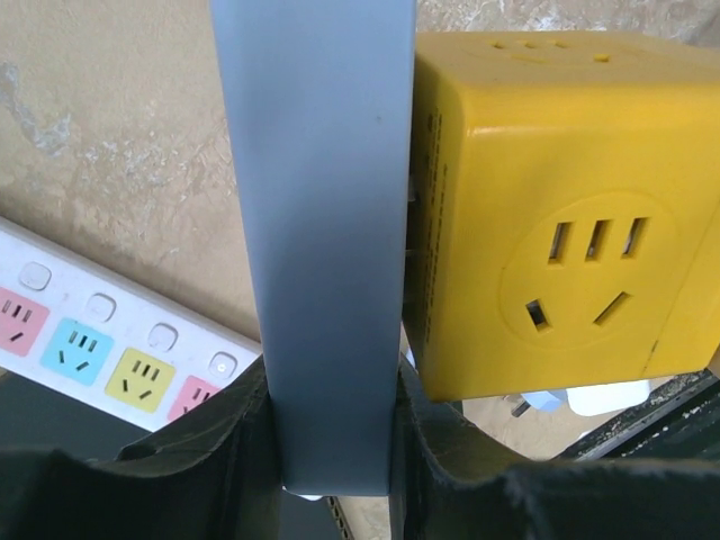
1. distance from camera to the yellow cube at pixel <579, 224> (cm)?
7.1 centimeters, roughly.
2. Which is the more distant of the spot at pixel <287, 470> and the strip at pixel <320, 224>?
The spot at pixel <287, 470> is further.
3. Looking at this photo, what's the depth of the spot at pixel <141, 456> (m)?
Approximately 0.069 meters.
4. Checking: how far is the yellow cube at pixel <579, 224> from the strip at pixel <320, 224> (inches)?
~1.5 inches
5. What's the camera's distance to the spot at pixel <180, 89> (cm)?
Around 27.3 centimeters.
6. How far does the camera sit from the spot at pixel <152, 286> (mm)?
Approximately 332 millimeters.
